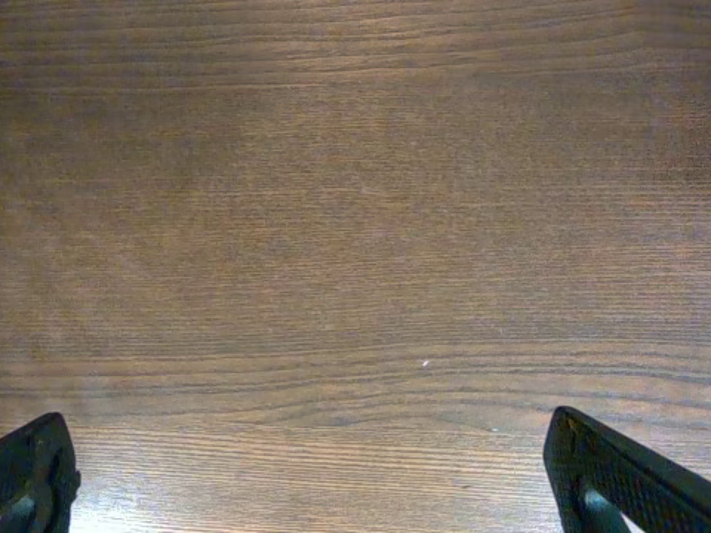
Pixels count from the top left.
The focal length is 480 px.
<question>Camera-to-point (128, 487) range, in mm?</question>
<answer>243</answer>
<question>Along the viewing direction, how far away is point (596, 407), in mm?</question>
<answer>235</answer>
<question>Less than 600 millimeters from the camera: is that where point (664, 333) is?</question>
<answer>Yes</answer>
